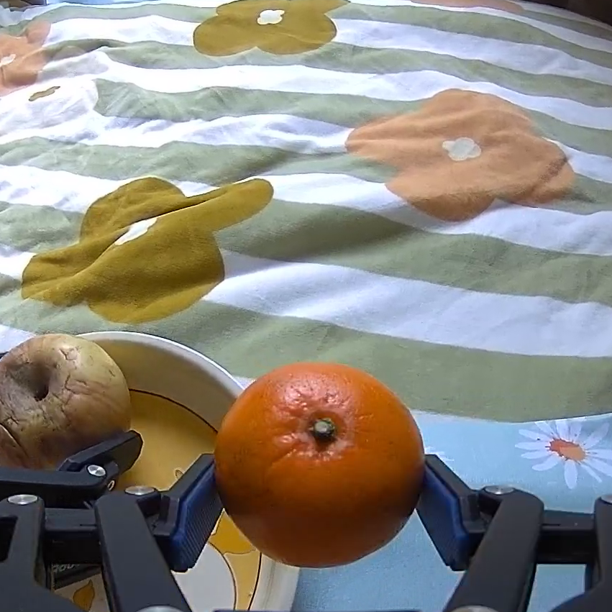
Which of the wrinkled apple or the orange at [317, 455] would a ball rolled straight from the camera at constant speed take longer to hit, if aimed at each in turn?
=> The wrinkled apple
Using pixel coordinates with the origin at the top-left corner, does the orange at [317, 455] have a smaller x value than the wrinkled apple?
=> No
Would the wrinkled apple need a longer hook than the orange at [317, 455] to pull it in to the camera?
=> Yes
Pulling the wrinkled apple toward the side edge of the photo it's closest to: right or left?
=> Left
